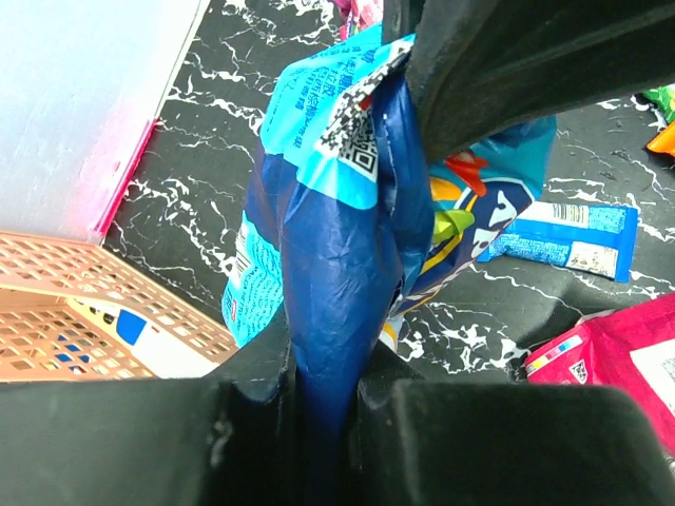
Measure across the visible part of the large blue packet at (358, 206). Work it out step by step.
Actual span ≈ 7.0 cm
Edges: (262, 125), (447, 282)
Span in the image = √((447 − 262)² + (282 − 125)²) = 243 px
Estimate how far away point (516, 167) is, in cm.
11.0
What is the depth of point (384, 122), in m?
0.081
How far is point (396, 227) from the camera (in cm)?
8.8
